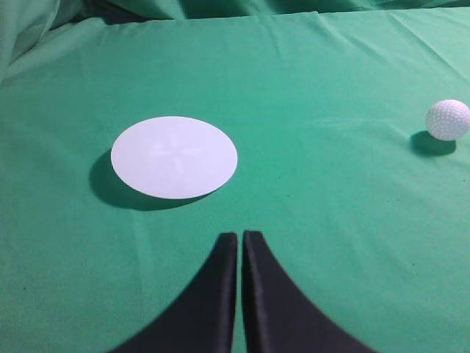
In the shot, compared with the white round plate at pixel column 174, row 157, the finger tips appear lower.
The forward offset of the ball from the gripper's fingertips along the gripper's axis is 23.8 centimeters.
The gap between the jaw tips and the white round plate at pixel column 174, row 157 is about 23.7 centimeters.
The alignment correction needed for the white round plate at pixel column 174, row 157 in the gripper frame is 6.2 centimeters left and 4.5 centimeters down.
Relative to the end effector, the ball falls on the right.
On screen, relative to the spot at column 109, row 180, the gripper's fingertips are lower.
